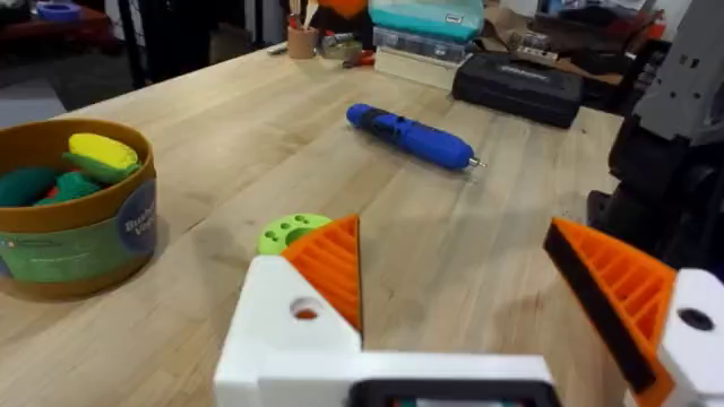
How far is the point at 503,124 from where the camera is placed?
2.420 feet

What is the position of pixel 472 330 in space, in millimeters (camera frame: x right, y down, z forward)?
(97, 105, 350)

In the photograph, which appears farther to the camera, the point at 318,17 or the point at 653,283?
the point at 318,17

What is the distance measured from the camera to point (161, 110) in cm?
62.4

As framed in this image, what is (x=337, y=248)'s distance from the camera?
0.163 m

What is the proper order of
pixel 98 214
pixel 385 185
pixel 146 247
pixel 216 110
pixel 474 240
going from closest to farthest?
pixel 98 214 → pixel 146 247 → pixel 474 240 → pixel 385 185 → pixel 216 110

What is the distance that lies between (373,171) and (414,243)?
14.6 cm

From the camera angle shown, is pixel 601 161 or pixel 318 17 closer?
pixel 601 161

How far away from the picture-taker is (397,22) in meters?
0.836

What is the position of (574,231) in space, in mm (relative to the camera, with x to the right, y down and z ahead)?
(96, 11, 184)

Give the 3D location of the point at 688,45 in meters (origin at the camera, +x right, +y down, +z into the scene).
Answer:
(0.245, -0.120, 0.306)

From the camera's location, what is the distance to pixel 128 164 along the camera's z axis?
1.082 ft

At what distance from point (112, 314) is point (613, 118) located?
916 mm

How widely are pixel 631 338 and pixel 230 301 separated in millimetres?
291

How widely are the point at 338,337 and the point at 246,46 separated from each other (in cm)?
324.2

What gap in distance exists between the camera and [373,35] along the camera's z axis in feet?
2.834

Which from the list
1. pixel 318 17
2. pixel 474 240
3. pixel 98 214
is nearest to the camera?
pixel 98 214

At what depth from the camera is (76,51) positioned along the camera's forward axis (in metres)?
2.947

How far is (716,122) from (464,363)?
35.7cm

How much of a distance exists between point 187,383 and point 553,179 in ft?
1.731

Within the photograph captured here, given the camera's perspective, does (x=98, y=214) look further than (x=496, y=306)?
No

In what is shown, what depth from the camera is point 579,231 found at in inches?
7.20

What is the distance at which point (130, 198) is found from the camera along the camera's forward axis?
1.014 feet
